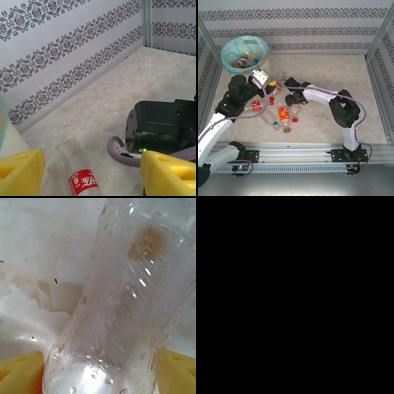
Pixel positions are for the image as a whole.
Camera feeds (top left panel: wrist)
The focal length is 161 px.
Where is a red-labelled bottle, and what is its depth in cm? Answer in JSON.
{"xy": [82, 183], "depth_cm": 34.6}
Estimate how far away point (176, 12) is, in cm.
69.3
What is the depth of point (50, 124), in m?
0.600
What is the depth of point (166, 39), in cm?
80.5
